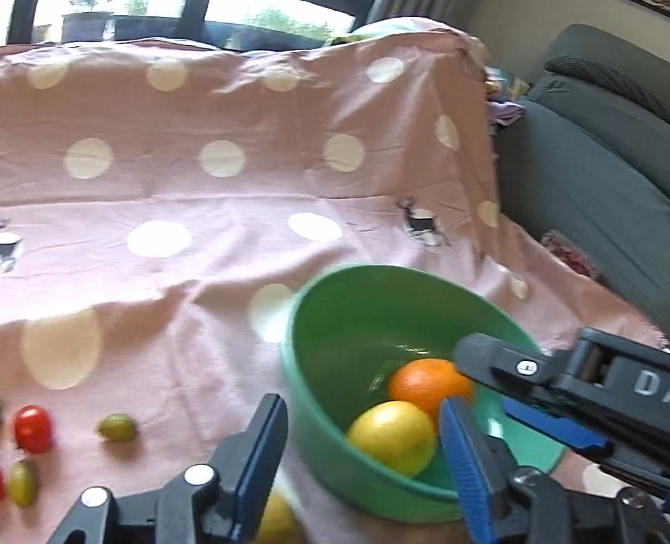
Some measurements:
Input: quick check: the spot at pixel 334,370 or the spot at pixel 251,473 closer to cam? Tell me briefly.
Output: It looks like the spot at pixel 251,473 is nearer.
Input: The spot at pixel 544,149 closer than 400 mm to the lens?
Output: No.
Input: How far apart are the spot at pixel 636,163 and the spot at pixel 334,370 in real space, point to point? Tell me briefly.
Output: Looks like 836 mm.
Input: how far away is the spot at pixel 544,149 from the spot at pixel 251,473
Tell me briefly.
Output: About 830 mm.
